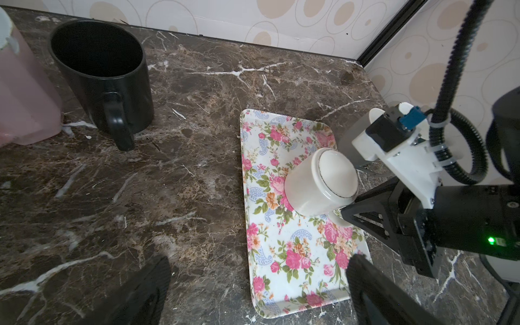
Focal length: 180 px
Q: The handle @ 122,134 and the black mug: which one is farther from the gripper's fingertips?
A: the black mug
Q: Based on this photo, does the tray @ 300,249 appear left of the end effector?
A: no
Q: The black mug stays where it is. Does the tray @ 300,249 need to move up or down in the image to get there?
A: up
